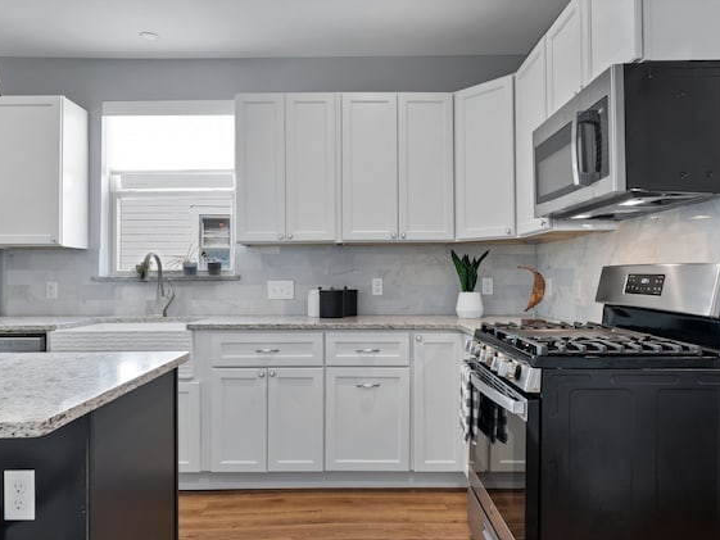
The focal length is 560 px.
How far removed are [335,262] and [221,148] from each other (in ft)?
3.62

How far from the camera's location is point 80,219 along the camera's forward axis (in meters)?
3.58

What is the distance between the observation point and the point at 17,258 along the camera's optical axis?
3.71 metres

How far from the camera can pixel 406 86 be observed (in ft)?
12.2

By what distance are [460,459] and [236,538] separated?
1223 mm

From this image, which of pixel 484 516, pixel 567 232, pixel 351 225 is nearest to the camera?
pixel 484 516

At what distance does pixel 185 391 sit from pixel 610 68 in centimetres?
252

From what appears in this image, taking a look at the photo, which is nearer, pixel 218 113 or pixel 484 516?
pixel 484 516

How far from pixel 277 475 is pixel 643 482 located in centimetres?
202

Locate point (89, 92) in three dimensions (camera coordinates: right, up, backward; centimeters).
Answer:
(-181, 118, -373)

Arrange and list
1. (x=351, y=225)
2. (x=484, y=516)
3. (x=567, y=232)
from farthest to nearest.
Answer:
(x=351, y=225) → (x=567, y=232) → (x=484, y=516)

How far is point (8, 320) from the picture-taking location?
3367mm

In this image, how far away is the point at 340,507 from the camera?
112 inches

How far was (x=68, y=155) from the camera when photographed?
3.44 m

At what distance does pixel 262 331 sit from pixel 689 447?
2070 millimetres

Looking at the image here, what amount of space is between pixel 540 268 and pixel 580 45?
5.49ft

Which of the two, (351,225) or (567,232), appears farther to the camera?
(351,225)

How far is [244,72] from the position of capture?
147 inches

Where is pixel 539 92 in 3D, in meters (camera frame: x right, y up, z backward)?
(0.87, 0.86, -2.69)

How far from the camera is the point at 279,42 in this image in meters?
3.48

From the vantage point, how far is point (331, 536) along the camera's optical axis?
2.52 metres

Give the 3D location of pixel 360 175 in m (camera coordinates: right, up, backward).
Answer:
(0.00, 0.57, -3.36)

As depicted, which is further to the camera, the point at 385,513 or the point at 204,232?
the point at 204,232
